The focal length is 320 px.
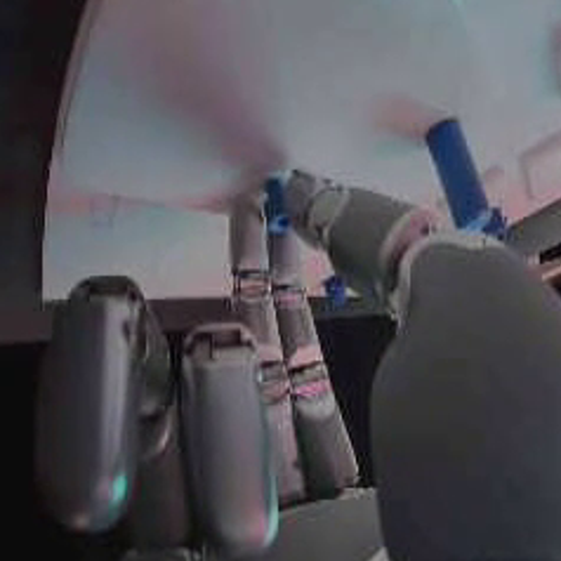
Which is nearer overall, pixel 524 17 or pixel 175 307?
pixel 524 17

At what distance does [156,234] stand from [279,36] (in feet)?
0.336

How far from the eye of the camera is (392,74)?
4.10 inches

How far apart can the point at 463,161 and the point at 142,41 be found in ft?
0.374

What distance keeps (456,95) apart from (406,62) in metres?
0.034

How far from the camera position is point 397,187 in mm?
175

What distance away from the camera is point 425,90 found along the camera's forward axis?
4.44 inches

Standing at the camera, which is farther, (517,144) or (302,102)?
(517,144)

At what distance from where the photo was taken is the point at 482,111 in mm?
126

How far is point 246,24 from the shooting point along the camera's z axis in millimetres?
80

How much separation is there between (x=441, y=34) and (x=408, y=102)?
0.031 m

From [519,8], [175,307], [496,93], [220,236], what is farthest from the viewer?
[175,307]

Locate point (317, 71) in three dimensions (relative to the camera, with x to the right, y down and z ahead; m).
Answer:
(0.010, -0.056, 0.099)

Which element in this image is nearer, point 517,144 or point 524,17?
point 524,17

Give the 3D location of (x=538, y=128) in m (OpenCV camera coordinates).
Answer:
(0.148, -0.079, 0.140)

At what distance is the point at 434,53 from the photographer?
0.317ft

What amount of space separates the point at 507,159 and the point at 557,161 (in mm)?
52

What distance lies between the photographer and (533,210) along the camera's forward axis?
270mm

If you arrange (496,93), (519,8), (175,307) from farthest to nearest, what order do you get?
(175,307) → (496,93) → (519,8)

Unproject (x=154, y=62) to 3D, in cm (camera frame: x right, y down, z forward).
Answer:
(-3.8, -4.8, 8.1)

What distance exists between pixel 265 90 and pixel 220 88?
0.015 m

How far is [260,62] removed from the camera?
9.2cm

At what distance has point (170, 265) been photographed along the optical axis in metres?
0.191
